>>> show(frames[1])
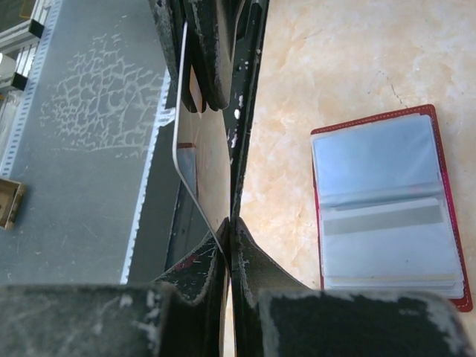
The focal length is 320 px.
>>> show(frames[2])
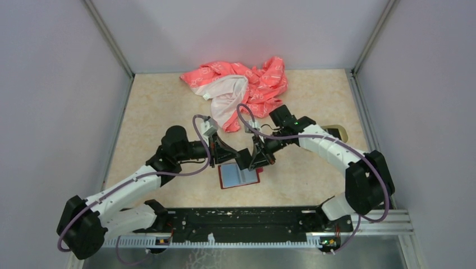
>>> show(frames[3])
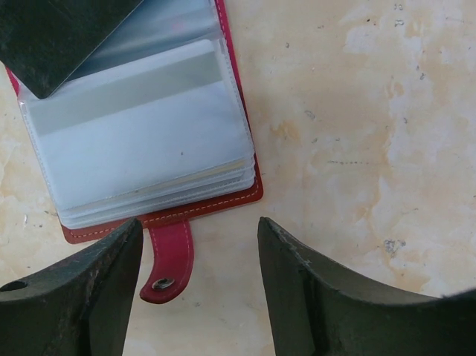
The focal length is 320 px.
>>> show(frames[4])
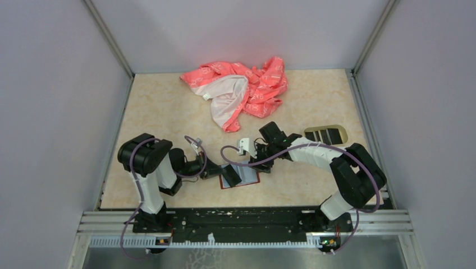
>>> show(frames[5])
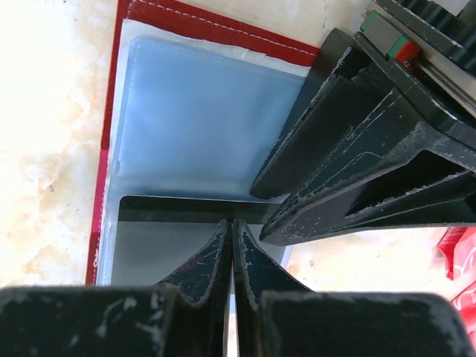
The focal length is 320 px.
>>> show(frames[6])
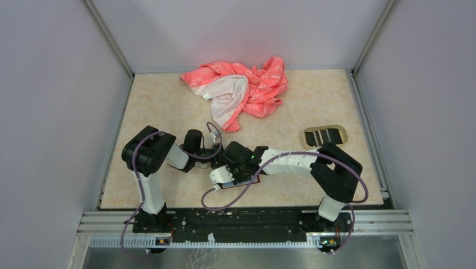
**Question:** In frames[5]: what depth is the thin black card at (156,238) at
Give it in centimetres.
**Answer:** 14.1

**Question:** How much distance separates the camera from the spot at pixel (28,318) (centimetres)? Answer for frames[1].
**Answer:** 3.1

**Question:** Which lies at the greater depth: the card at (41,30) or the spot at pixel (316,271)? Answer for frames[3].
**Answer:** card at (41,30)

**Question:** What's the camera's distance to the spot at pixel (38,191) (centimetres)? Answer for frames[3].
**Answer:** 15.4

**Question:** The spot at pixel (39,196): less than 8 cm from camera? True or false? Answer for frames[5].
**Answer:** false

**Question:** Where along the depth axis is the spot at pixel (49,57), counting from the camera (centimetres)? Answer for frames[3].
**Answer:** 12.6

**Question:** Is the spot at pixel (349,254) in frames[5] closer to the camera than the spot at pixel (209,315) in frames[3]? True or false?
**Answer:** false

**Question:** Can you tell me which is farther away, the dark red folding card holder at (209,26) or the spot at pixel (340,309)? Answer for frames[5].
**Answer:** dark red folding card holder at (209,26)

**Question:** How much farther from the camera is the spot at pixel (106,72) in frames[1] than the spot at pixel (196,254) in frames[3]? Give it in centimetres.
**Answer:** 33.9

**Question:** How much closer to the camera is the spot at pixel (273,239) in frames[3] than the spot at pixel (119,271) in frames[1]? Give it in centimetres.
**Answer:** 26.3

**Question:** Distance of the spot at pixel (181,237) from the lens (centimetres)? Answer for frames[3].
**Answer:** 16.4

